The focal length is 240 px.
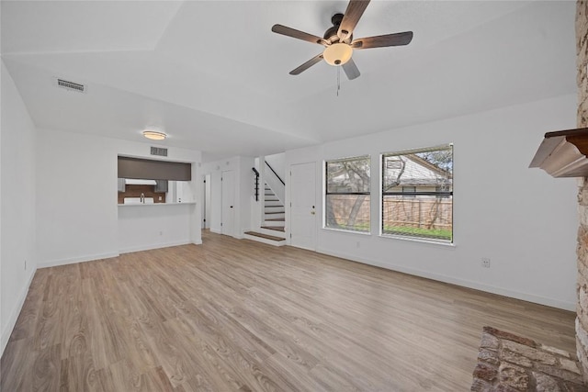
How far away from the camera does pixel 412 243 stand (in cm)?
396

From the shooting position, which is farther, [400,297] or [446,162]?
[446,162]

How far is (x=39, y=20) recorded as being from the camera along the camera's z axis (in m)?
1.71

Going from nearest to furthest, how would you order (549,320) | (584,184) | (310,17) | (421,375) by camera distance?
(584,184), (421,375), (310,17), (549,320)

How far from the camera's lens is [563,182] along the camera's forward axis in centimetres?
278

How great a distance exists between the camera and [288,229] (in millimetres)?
6184

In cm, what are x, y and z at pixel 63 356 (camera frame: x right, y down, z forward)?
(-187, 130, 193)

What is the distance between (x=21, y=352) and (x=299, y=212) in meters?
4.68

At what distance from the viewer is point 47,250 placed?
4.20 metres

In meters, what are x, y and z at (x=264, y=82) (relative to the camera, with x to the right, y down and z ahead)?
(-0.40, -1.53, 3.18)

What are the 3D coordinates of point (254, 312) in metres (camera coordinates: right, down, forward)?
(-0.44, 1.30, 2.65)

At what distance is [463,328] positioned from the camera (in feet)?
7.74

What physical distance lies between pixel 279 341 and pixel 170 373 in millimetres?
867

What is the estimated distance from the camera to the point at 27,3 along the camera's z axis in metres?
1.56

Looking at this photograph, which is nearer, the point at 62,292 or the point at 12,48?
the point at 12,48

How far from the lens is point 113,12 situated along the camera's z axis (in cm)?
176

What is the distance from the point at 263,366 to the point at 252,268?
2484mm

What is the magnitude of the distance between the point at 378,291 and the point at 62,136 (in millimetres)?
6022

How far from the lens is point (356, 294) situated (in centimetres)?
317

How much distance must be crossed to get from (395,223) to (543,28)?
3007mm

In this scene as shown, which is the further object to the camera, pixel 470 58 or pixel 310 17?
pixel 470 58

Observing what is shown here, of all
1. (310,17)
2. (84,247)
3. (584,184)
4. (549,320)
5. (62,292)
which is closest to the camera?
(584,184)

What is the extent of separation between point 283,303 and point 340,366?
116cm
